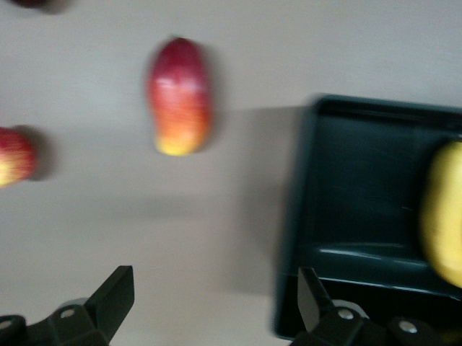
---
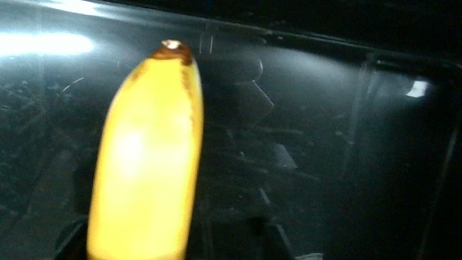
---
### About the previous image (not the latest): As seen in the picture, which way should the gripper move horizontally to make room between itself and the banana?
left

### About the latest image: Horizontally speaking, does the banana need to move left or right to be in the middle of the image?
right

